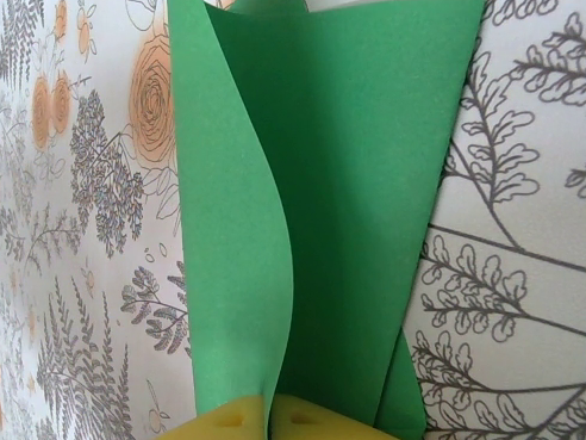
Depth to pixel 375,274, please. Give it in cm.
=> 7.8 centimetres or so.
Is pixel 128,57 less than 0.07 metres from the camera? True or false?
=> false
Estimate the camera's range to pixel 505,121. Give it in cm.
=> That's 6.5 centimetres.
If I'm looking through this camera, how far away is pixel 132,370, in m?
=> Maybe 0.161 metres.
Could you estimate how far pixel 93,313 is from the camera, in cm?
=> Close to 19.2 centimetres.
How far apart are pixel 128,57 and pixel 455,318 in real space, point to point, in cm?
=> roughly 13.9 centimetres
